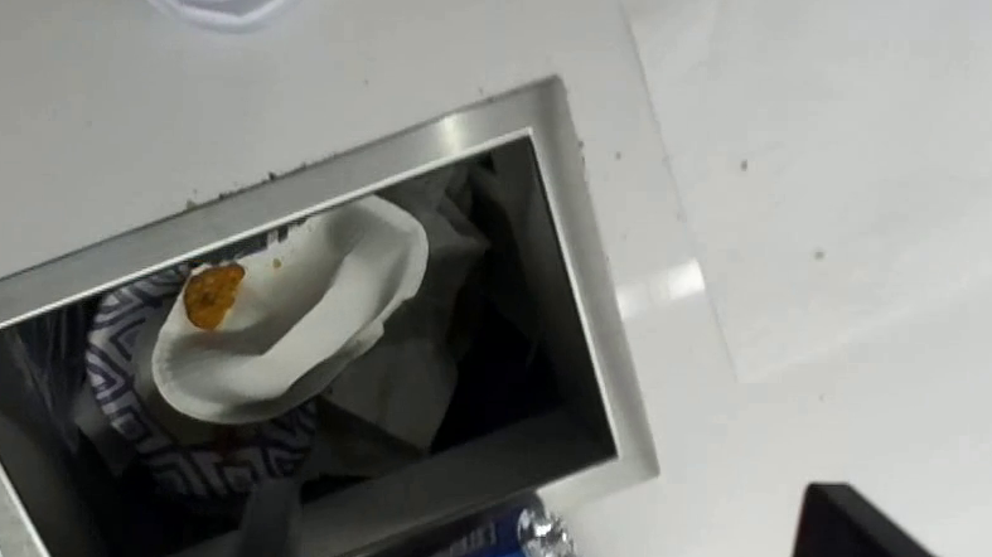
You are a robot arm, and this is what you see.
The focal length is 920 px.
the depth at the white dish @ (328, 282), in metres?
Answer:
The camera is 0.513 metres from the white dish @ (328, 282).
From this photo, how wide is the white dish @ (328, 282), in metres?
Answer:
Just about 0.090 metres.
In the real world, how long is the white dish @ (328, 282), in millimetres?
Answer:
Somewhere around 179 millimetres.
